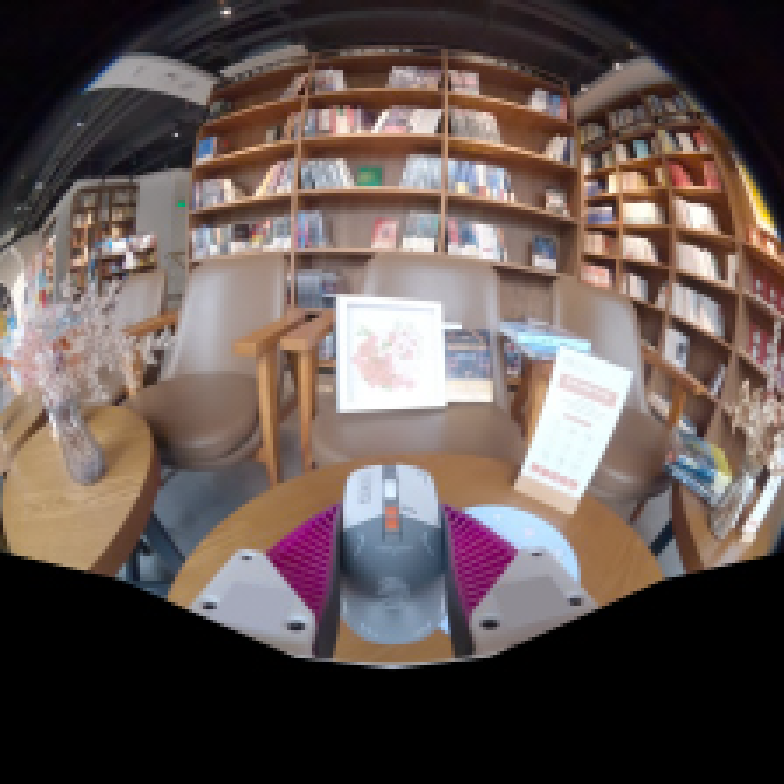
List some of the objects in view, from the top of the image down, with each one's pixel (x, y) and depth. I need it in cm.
1. book: [369, 173], 155.2 cm
2. book: [383, 236], 177.2 cm
3. book: [544, 246], 162.2 cm
4. brown leather chair: [467, 292], 91.1 cm
5. white framed floral picture: [390, 351], 78.8 cm
6. book: [467, 351], 86.5 cm
7. white menu sign: [586, 397], 31.7 cm
8. brown leather chair: [211, 407], 74.2 cm
9. brown leather chair: [631, 463], 59.1 cm
10. light blue round mat: [516, 526], 34.1 cm
11. round wooden side table: [617, 565], 25.7 cm

